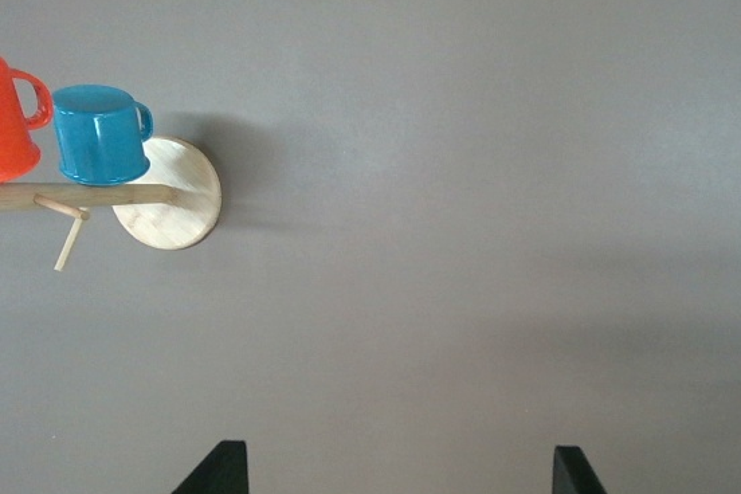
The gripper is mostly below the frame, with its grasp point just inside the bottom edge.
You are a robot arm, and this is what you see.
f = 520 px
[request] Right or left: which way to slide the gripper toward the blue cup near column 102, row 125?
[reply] left
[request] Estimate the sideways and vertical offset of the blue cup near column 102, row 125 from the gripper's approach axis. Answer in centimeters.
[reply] left by 28.1cm, up by 17.0cm
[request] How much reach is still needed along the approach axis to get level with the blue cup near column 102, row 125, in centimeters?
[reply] about 30.4cm
